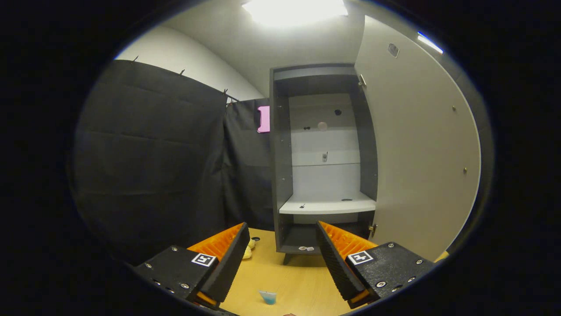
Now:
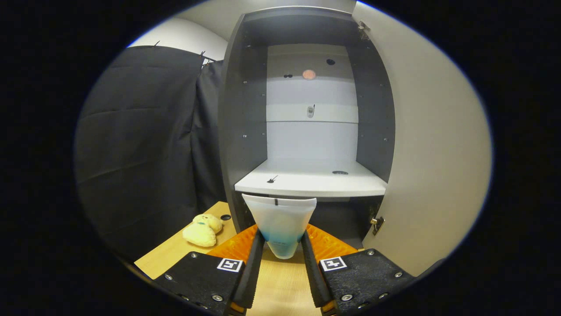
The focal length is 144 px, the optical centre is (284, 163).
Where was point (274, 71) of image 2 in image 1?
[296, 122]
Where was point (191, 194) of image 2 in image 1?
[221, 222]
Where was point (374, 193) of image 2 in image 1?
[368, 210]
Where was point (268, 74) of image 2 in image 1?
[291, 125]
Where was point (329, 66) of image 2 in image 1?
[337, 116]
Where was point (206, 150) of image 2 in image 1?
[236, 184]
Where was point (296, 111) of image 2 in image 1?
[314, 157]
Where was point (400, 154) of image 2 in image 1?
[382, 184]
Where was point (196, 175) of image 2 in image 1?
[225, 205]
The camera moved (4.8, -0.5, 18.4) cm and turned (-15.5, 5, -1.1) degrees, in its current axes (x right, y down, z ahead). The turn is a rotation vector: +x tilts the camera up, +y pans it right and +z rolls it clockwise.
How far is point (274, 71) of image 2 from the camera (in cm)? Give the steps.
Same point in image 1: (296, 122)
Lens distortion: too large to triangulate
Estimated depth ≈ 46.2 cm
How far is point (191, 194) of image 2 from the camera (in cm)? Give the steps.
Same point in image 1: (221, 222)
Lens distortion: too large to triangulate
Estimated depth ≈ 80.1 cm
